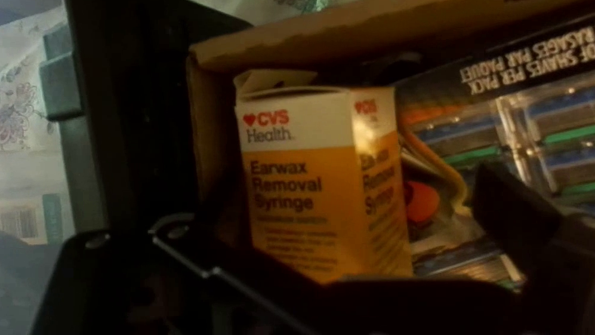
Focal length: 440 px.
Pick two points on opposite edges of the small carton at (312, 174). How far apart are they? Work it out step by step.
True size ≈ 5.5 cm
Edges: (246, 181), (400, 165)
Size in pixels = √((400 − 246)² + (181 − 165)²) = 155 px
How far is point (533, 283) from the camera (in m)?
0.086
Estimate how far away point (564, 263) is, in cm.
9.2
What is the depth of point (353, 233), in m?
0.129
